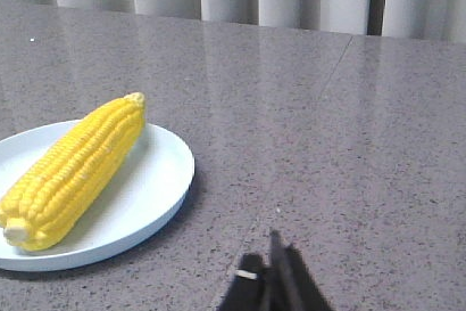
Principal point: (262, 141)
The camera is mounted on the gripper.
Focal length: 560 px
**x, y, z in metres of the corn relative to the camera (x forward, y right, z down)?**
[0.359, -0.139, 0.039]

